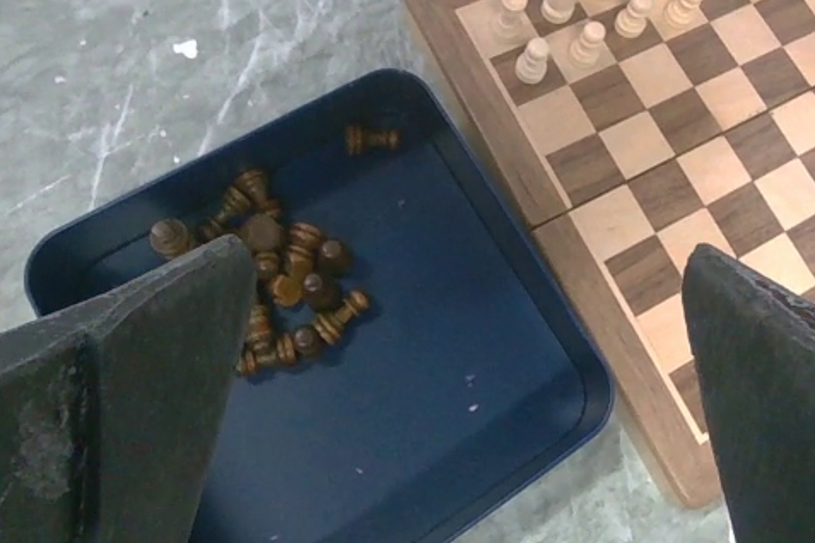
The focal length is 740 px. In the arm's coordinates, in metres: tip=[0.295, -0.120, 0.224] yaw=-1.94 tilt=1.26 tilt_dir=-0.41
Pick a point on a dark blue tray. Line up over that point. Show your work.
Dark blue tray: pixel (378, 444)
Going straight down, the gripper lands at: (419, 365)
Gap right in the image ≈ -0.016 m
Gap up in the image ≈ -0.035 m
Image right, in the arm's axes = (cos(yaw), sin(yaw)) = (cos(-1.94), sin(-1.94)) = (-0.361, -0.933)
Image up, in the arm's axes = (-sin(yaw), cos(yaw)) = (0.933, -0.361)
Move = gap right · image right + gap up · image up = -0.016 · (-0.361, -0.933) + (-0.035) · (0.933, -0.361) = (-0.027, 0.028) m
New position = tip + move = (0.295, -0.120) + (-0.027, 0.028) = (0.268, -0.092) m
Length of the move = √((-0.027)² + 0.028²) = 0.039 m
Lined up to begin with (within 0.02 m)? 0.039 ≥ 0.02, so no
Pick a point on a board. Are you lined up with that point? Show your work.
Board: pixel (802, 134)
Going straight down, the gripper lands at: (419, 365)
Gap right in the image ≈ 0.196 m
Gap up in the image ≈ 0.122 m
Image right, in the arm's axes = (cos(yaw), sin(yaw)) = (cos(-1.94), sin(-1.94)) = (-0.361, -0.933)
Image up, in the arm's axes = (-sin(yaw), cos(yaw)) = (0.933, -0.361)
Move = gap right · image right + gap up · image up = 0.196 · (-0.361, -0.933) + 0.122 · (0.933, -0.361) = (0.043, -0.227) m
New position = tip + move = (0.295, -0.120) + (0.043, -0.227) = (0.338, -0.347) m
Length of the move = √(0.043² + (-0.227)²) = 0.231 m
Lined up (within 0.02 m)? 0.231 ≥ 0.02, so no
